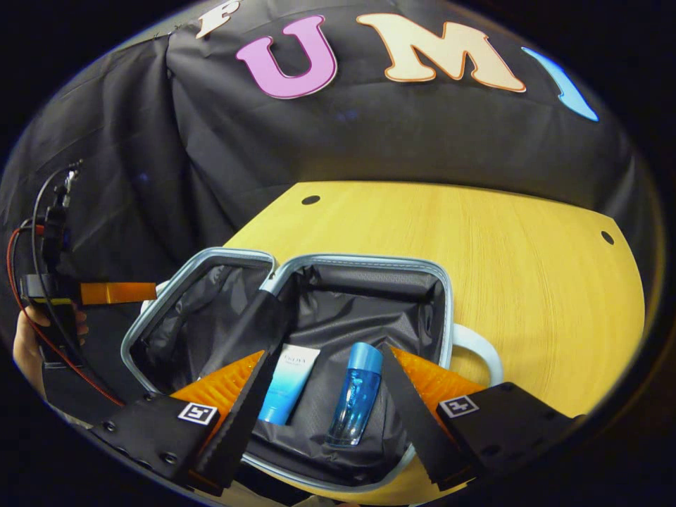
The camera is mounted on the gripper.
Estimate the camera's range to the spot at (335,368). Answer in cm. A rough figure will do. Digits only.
26

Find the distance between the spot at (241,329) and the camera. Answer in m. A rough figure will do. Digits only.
0.24

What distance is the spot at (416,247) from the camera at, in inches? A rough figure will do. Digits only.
16

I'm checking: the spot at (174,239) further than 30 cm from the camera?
Yep.

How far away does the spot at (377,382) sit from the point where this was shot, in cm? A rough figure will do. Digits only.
21

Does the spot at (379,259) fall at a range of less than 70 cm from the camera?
Yep.

